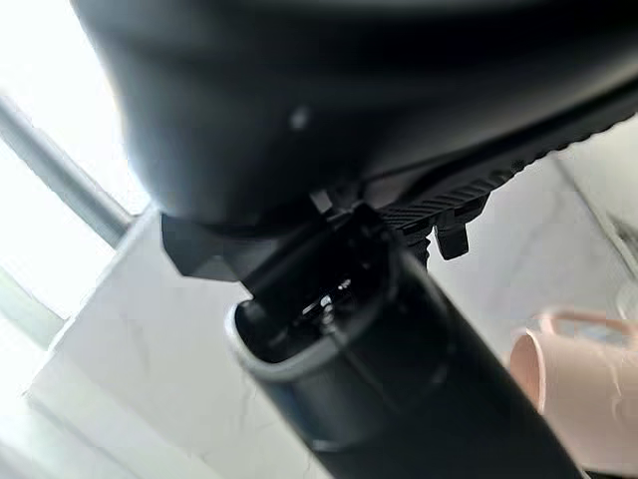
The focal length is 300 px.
(1) Less than 0.039 m from the camera: is that where the surface at (214, 252) is? Answer yes or no.
Solution: No
(2) Could you estimate how far the surface at (251, 271) is from the camera in meters?
Solution: Approx. 0.074 m
(3) In three-dimensional space, how far apart are the surface at (237, 171) and the surface at (459, 178) in meters?
Solution: Approx. 0.056 m
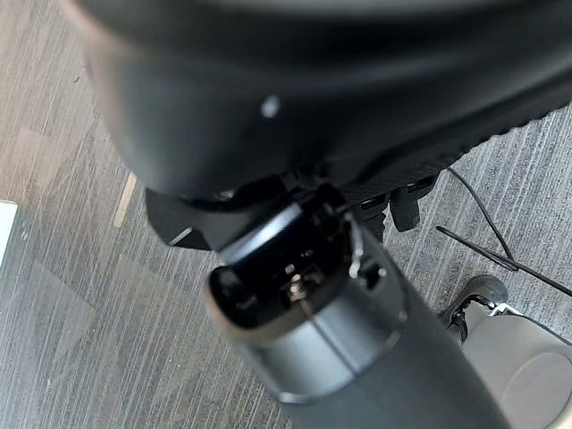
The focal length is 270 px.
(4) Less than 0.1 m from the camera: is that where the surface at (258, 323) is? Answer yes or no.
Solution: Yes
(5) Could you estimate how far the surface at (544, 310) is from the camera in meters?
Solution: Approx. 0.463 m
(6) In three-dimensional space, how far apart are the surface at (432, 131) and the surface at (202, 277) in meters?
Solution: Approx. 0.633 m
